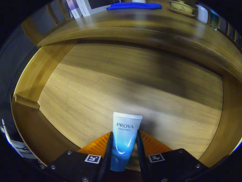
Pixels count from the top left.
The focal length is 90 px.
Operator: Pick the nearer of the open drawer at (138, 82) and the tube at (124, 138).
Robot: The tube.
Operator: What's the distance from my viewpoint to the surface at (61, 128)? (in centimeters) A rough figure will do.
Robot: Around 16 cm.
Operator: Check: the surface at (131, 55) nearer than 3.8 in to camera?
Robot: No.
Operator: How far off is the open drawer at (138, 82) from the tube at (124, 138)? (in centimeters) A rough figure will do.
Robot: Around 12 cm.
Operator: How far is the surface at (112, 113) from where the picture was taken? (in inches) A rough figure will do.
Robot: Around 6 in.
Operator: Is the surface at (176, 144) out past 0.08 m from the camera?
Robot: Yes.
